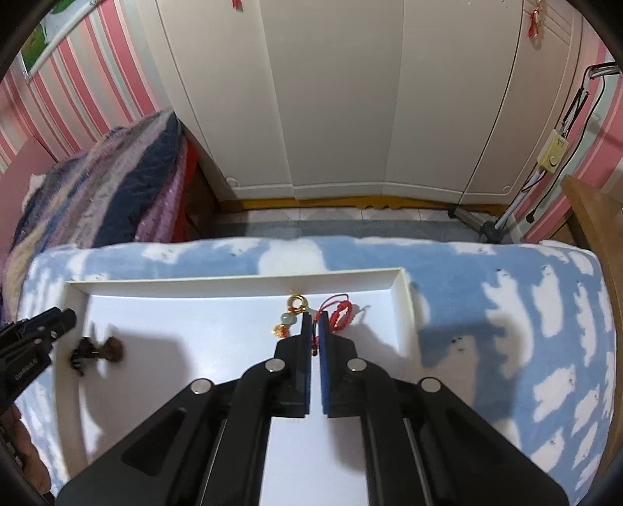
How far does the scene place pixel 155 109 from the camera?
1140 mm

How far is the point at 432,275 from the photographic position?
174 millimetres

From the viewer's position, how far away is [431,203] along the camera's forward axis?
3.619ft

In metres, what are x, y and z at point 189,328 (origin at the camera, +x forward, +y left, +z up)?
(0.166, 0.097, -0.057)

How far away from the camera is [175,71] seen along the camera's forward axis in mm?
523

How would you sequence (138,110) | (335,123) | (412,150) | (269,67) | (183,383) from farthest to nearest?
(138,110)
(412,150)
(335,123)
(269,67)
(183,383)

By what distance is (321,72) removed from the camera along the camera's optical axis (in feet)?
1.906

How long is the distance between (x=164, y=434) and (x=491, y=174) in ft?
4.070

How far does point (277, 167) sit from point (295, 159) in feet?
0.298

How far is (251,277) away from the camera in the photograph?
0.490ft

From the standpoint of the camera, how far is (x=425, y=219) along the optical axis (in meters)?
1.112

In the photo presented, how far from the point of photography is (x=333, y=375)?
78 mm

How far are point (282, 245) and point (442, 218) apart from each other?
3.819 ft

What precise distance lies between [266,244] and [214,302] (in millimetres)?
67

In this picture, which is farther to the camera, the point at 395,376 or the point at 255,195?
the point at 255,195

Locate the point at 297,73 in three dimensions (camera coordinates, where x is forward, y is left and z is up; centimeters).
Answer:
(58.6, 4.5, 56.5)

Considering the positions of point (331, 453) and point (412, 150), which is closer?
point (331, 453)

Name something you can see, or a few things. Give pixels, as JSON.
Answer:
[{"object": "black necklace", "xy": [83, 352]}, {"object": "gold ring", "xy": [298, 301]}]
